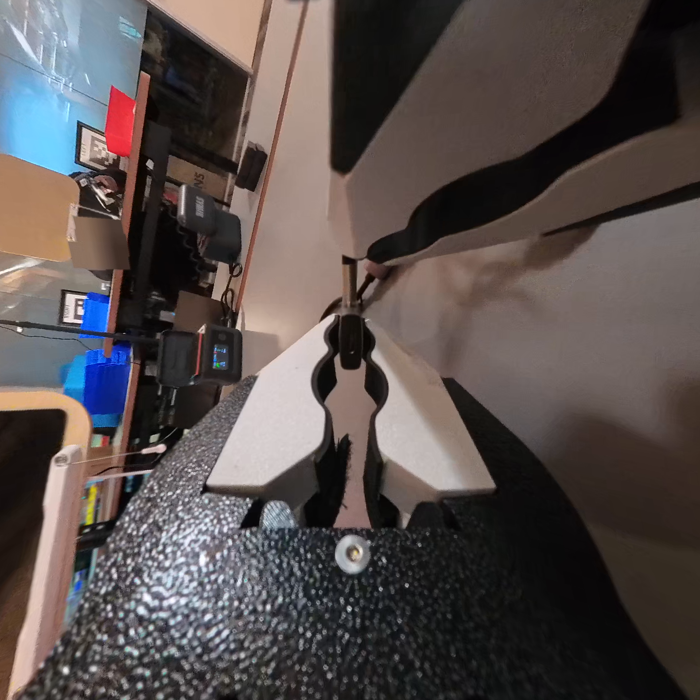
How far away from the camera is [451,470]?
0.067 meters

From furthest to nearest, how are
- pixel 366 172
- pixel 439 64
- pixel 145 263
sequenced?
1. pixel 145 263
2. pixel 366 172
3. pixel 439 64

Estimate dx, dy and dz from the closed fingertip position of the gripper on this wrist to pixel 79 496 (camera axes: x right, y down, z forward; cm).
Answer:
(-29.3, 17.3, 16.5)

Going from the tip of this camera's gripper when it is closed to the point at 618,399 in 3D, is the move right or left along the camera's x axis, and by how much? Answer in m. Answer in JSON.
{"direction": "right", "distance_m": 0.094}

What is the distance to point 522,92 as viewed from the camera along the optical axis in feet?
0.125

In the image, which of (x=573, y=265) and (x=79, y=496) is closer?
(x=573, y=265)

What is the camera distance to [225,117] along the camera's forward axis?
3224 mm

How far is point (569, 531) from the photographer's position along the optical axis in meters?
0.056

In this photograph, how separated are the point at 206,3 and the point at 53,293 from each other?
314.0cm

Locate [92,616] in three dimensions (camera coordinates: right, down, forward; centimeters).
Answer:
(-4.0, 4.1, 4.6)

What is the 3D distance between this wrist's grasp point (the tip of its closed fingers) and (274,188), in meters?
0.315

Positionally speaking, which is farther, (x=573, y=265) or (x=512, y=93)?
(x=573, y=265)

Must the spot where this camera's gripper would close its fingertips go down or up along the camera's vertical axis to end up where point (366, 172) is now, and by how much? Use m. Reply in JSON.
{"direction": "up", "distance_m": 0.018}

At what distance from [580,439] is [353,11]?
136 mm

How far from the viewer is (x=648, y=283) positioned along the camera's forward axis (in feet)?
0.331

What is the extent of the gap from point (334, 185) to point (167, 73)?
167.21 inches

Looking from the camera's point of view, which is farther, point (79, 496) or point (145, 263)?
point (145, 263)

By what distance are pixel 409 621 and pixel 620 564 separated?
10.4 centimetres

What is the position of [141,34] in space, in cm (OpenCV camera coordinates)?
(-188.2, -285.4, 265.3)

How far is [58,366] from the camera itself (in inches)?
118.13

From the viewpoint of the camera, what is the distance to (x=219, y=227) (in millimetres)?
439

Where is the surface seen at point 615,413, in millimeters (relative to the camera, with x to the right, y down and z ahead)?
(94, 22, 104)

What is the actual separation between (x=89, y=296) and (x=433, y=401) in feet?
6.870

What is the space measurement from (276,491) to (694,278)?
0.456 ft

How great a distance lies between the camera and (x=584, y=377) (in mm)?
112

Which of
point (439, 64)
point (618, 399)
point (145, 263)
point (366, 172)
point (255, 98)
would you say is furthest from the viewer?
point (145, 263)

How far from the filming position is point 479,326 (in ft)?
0.479
